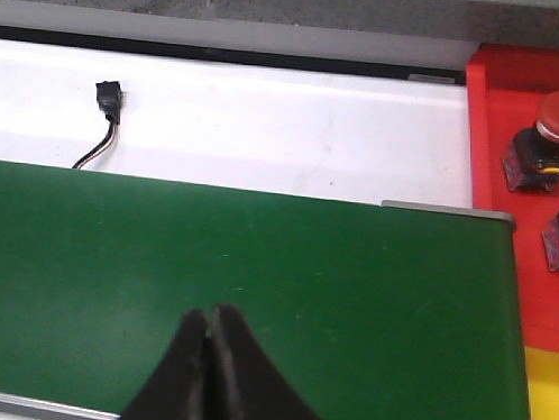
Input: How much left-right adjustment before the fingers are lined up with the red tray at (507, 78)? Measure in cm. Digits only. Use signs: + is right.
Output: +23.8
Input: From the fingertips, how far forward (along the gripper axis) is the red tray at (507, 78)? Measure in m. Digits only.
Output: 0.365
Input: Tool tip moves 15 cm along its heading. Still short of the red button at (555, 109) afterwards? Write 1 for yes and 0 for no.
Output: 1
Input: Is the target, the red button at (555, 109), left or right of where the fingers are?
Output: right
